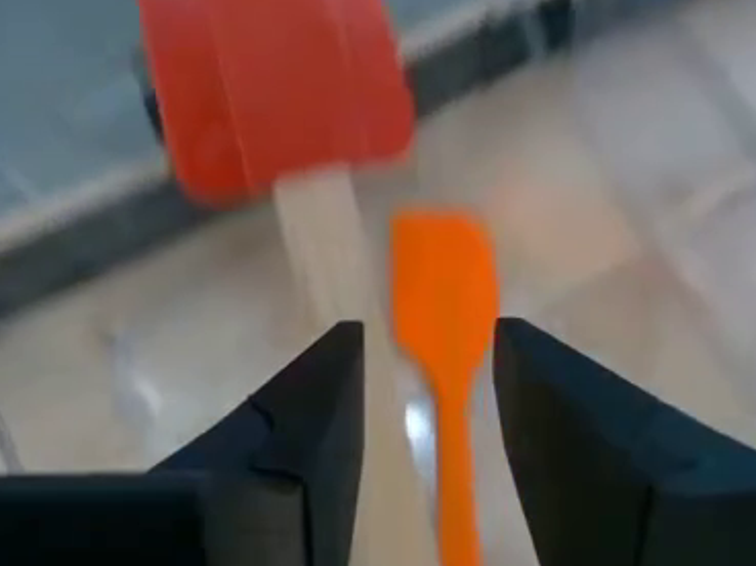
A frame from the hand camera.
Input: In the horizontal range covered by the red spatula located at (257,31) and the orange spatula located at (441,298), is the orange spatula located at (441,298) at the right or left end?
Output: Right
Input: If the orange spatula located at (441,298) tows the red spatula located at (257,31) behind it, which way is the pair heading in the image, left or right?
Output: Right
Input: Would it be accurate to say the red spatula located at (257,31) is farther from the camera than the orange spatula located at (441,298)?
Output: No
